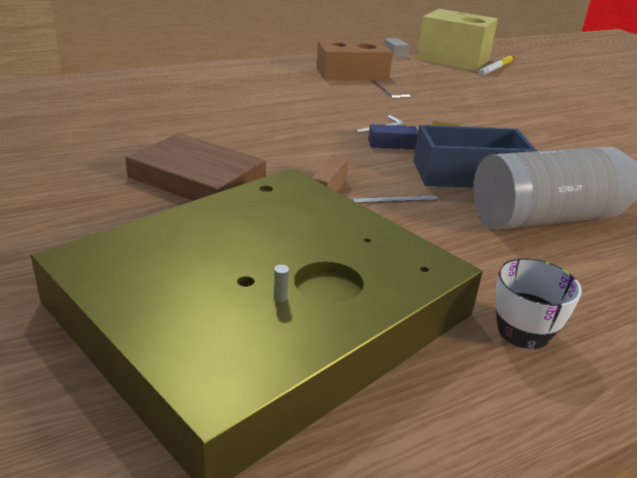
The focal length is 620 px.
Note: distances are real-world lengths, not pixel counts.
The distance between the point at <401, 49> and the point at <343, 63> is 15.4 cm.
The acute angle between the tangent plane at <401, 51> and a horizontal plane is 90 deg.
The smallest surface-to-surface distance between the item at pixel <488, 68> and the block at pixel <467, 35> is 1.0 cm.
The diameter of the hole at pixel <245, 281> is 1.0 cm.
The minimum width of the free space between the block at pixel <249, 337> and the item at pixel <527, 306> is 1.0 cm.
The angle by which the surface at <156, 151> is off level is 0 deg.
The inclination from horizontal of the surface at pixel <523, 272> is 83 deg.
